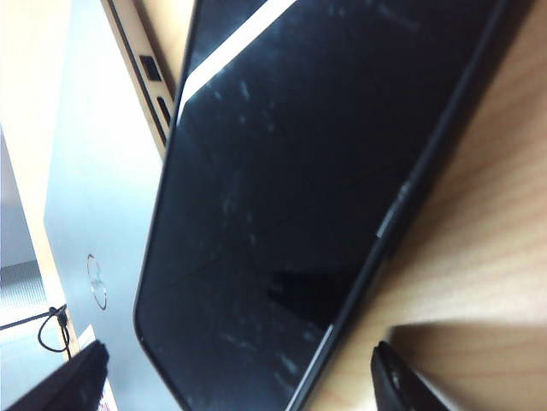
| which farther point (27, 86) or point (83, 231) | Point (27, 86). |
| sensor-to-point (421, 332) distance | 3.8 inches. |
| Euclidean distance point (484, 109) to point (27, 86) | 20.0 inches. |
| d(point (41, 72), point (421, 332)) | 16.4 inches. |
